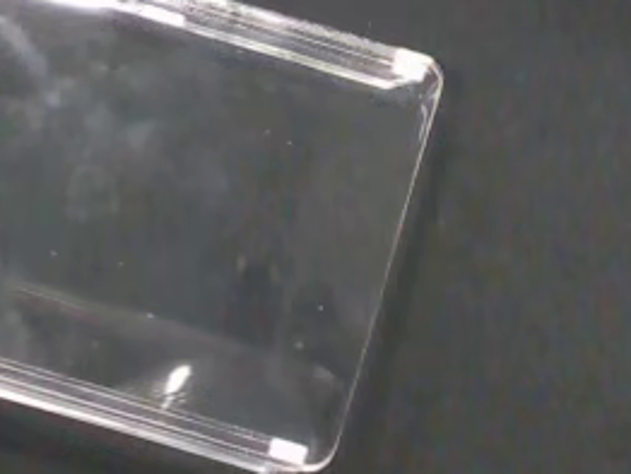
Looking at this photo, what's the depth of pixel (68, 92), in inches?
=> 12.0 in
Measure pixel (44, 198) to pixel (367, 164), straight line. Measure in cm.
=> 6.5 cm
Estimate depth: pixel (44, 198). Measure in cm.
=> 29.5 cm
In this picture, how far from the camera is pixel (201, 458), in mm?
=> 275 mm
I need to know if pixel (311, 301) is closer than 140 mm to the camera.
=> nope
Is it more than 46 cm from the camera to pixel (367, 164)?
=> nope
